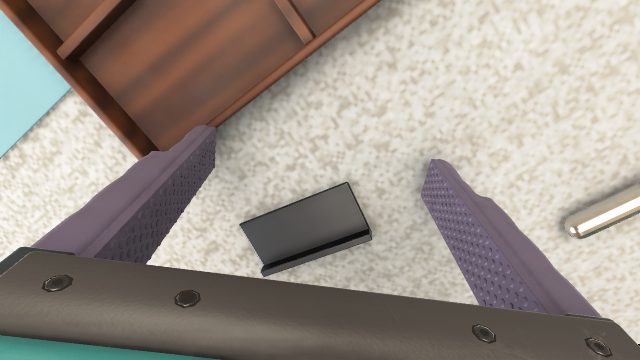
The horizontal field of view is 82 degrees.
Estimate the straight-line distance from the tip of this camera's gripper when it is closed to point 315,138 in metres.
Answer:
0.02

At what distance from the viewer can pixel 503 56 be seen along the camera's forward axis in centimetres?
19.2

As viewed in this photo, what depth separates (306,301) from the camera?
0.07 meters

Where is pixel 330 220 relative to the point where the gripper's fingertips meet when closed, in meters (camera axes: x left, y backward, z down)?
(-0.006, -0.028, 0.036)

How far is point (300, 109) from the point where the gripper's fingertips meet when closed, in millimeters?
34

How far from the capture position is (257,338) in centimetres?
6.4

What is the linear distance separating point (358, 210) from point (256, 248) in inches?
2.97

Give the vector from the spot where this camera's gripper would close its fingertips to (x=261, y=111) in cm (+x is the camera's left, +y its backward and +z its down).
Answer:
(3.6, -0.8, -3.1)

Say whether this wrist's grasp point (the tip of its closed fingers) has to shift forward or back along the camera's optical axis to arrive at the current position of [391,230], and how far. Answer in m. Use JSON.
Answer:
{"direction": "forward", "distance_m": 0.030}

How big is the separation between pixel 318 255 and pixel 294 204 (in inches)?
1.45

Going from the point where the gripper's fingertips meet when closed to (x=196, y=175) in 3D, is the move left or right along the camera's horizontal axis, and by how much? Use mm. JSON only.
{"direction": "left", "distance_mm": 59}

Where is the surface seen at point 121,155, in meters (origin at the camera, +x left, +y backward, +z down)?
(0.128, -0.237, -0.016)

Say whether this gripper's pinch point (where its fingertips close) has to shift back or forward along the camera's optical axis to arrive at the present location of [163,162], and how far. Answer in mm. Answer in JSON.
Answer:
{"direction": "back", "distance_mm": 61}

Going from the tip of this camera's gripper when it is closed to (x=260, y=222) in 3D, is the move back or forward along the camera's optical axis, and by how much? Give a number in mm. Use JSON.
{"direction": "forward", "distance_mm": 34}

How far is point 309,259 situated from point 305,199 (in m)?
0.04

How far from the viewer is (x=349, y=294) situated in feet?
0.26

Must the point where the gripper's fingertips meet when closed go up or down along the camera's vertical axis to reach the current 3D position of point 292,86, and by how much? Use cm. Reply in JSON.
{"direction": "up", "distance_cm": 4.3}

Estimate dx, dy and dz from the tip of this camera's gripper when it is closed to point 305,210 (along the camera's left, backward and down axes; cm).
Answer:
(1.1, -2.7, 2.9)

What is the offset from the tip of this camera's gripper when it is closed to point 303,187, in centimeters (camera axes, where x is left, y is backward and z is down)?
(1.2, -2.4, 1.5)

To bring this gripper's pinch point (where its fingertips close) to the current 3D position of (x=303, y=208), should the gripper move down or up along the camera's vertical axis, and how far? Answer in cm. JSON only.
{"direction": "down", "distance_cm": 2.8}
